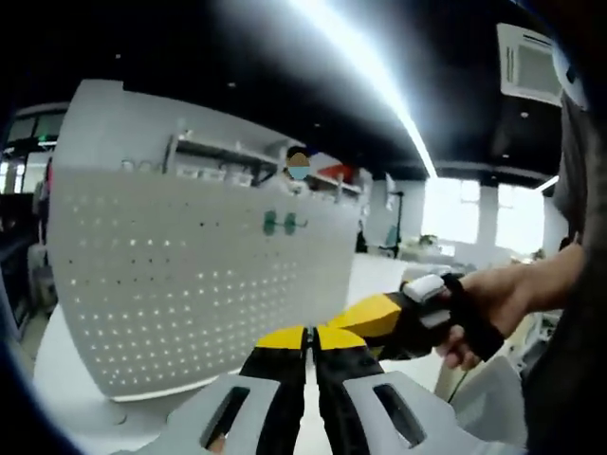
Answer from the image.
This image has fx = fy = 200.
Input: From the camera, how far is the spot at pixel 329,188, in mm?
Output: The depth is 3994 millimetres.
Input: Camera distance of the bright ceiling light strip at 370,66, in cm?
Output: I'd estimate 150.1 centimetres.
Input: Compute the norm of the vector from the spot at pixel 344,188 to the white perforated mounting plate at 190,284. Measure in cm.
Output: I'd say 434.6 centimetres.
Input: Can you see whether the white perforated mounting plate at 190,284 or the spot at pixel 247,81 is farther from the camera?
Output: The more distant is the spot at pixel 247,81.
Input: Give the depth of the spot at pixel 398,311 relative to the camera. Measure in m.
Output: 0.114 metres, roughly.
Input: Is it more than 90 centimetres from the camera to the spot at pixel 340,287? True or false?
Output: false
